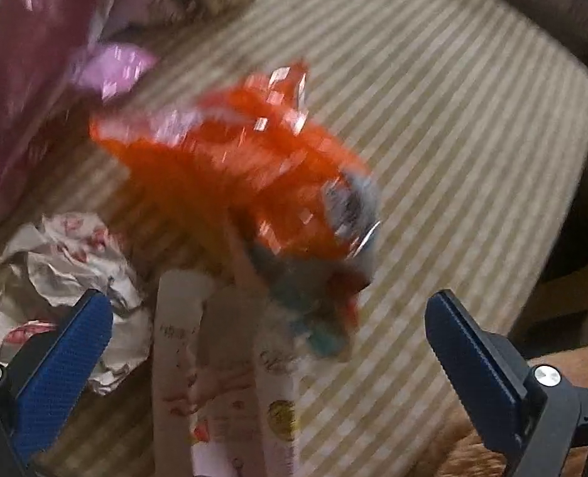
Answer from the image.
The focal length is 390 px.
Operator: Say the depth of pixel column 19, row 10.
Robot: 10.4 centimeters
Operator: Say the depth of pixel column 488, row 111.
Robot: 19.7 centimeters
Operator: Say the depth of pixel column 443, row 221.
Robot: 17.5 centimeters
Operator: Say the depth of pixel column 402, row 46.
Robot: 20.8 centimeters
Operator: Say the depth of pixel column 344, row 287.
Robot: 11.6 centimeters
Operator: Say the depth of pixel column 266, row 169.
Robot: 12.1 centimeters
